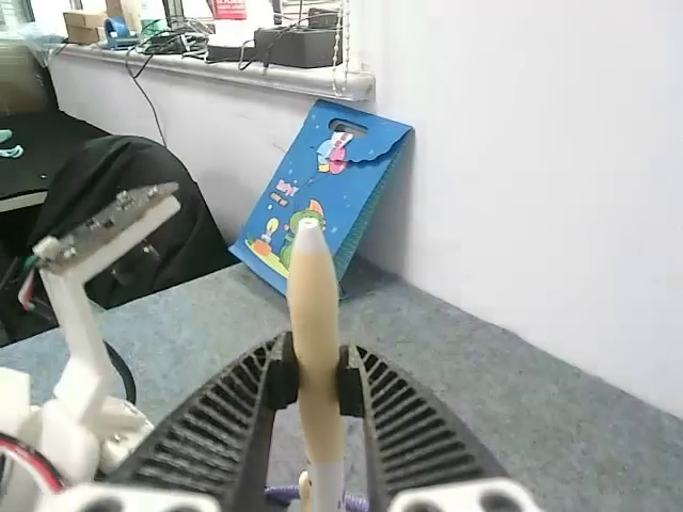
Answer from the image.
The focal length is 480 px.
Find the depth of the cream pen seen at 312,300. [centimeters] 11.6 centimetres.
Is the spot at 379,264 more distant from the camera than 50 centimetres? Yes.
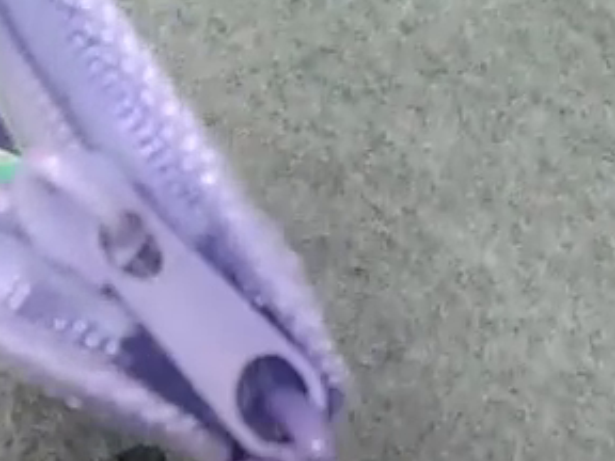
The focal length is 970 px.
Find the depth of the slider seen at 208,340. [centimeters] 10.7 centimetres.
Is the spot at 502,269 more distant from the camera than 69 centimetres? No.
